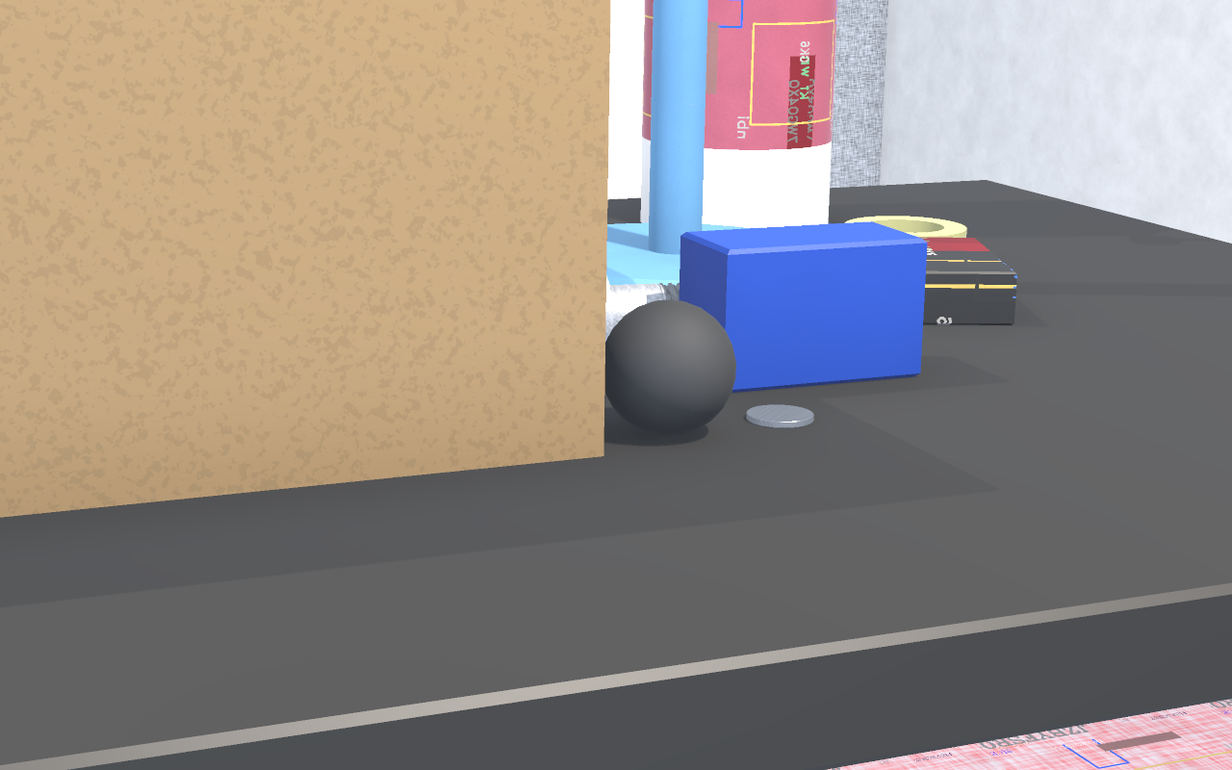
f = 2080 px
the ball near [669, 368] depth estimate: 592 mm
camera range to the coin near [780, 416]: 630 mm
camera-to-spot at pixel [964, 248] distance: 809 mm
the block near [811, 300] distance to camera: 666 mm
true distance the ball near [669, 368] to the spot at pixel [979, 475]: 92 mm
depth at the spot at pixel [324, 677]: 430 mm
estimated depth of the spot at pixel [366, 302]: 554 mm
